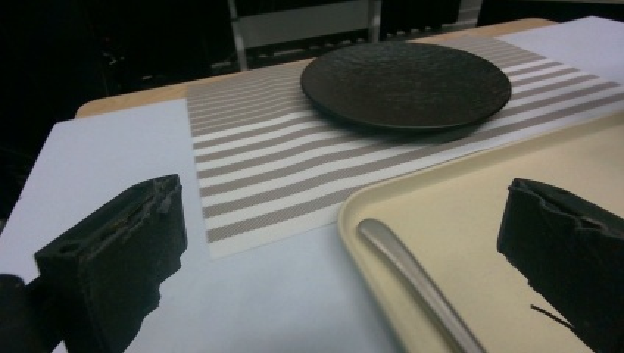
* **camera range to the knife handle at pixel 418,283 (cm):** 17.1
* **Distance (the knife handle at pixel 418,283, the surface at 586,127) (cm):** 22.3
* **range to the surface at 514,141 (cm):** 24.9
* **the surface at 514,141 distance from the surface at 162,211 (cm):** 26.2
